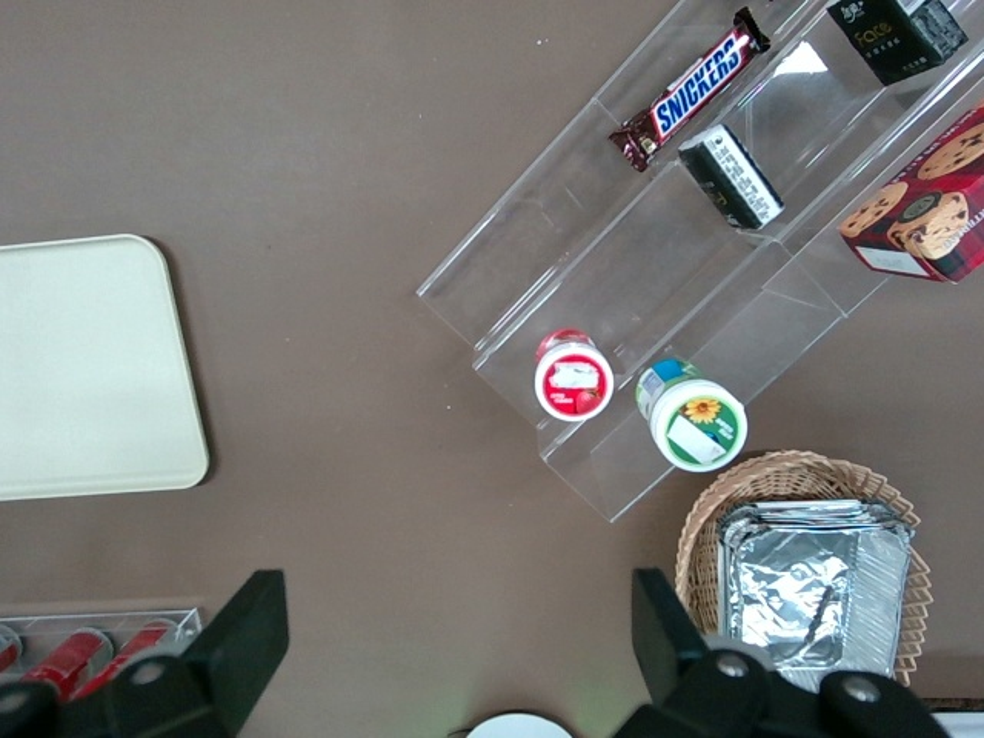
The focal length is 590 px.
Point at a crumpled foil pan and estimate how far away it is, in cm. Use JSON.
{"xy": [814, 577], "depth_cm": 58.0}
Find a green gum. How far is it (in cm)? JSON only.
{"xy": [692, 415], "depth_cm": 35.4}
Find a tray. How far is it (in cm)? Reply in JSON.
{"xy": [91, 369], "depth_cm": 61.0}
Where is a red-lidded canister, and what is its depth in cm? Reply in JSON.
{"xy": [574, 375], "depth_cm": 41.6}
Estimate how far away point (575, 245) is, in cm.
56.1
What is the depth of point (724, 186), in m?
0.412
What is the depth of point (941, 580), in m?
0.628
